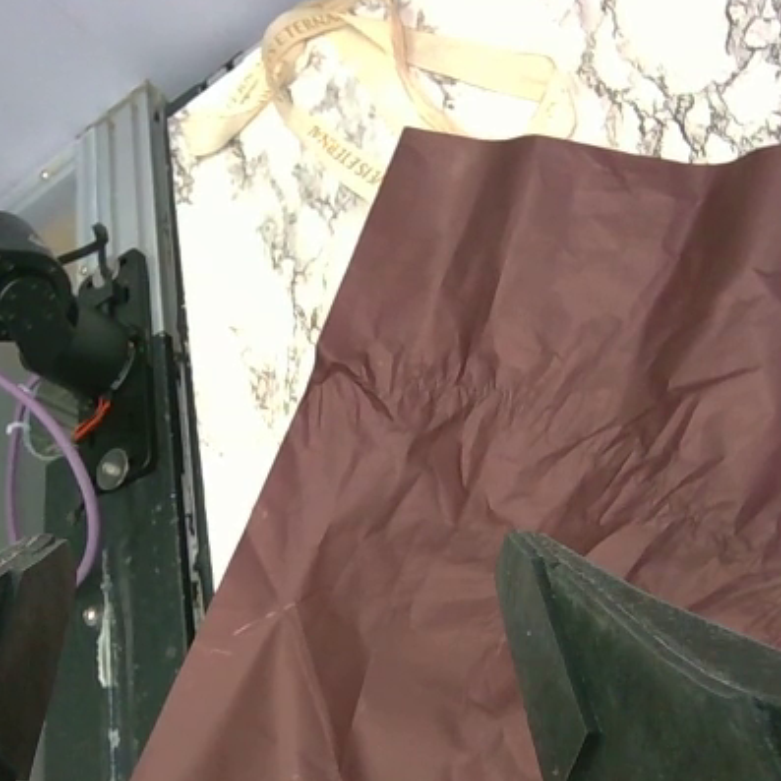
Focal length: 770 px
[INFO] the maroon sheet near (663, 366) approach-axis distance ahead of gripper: 172 millimeters
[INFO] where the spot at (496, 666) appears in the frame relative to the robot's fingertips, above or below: below
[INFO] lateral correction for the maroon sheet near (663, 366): right 165 millimeters
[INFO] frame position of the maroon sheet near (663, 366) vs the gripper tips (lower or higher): higher
